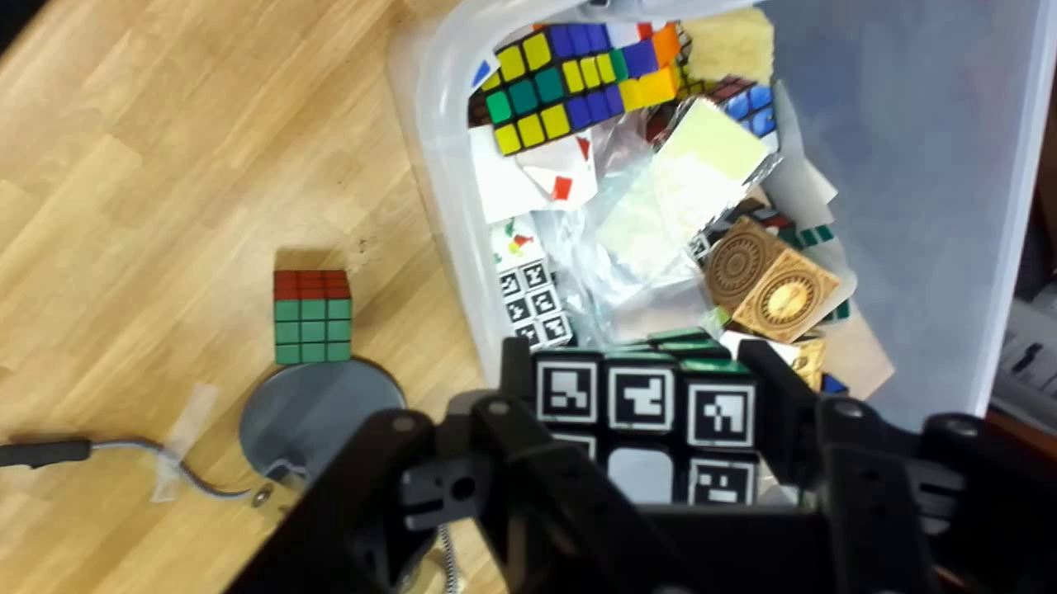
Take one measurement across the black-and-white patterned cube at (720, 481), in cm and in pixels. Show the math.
Actual size ≈ 1.6 cm
Edge pixels: (688, 481), (756, 481)
Apparent size = 756 - 688 = 68 px
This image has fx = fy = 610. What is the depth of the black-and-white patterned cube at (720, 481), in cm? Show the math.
Depth = focal length × actual size / apparent size = 610 × 1.6 / 68 = 14.4 cm
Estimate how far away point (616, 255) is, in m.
0.433
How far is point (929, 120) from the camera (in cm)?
35.9
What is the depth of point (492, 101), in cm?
34.1
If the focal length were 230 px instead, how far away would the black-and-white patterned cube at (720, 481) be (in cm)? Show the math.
Depth = focal length × actual size / apparent size = 230 × 1.6 / 68 = 5.4 cm
